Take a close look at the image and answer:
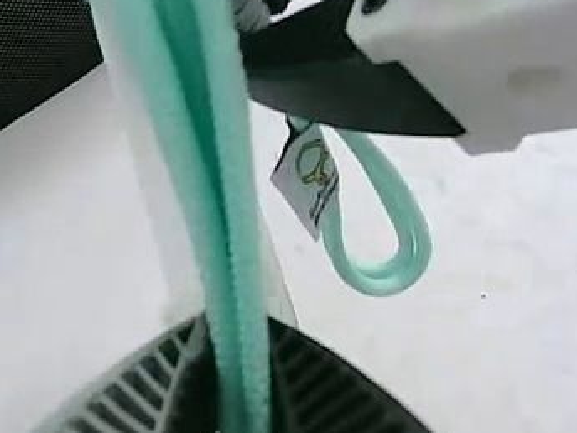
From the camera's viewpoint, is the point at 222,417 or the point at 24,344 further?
the point at 24,344

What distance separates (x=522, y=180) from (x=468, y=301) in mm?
60

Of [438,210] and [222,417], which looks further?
[438,210]

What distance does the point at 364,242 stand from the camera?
0.329 m

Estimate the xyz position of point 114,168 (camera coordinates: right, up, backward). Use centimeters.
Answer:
(-8.9, 2.4, -38.5)

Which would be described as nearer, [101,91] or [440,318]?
[440,318]

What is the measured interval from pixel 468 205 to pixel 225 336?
21.5 cm

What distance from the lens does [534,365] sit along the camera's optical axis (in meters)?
0.275

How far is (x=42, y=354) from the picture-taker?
331 mm

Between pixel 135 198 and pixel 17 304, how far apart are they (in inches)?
2.88

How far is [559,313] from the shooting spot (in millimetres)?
284

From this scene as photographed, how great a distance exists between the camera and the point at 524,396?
0.884 feet

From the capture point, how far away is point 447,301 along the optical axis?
0.297m

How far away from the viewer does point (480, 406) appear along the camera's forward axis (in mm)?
271

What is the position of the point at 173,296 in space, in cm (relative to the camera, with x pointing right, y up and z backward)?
(-5.0, -3.5, -33.3)

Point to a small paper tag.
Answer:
[309,170]

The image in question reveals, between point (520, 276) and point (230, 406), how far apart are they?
198 mm

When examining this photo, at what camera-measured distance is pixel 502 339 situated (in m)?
0.283
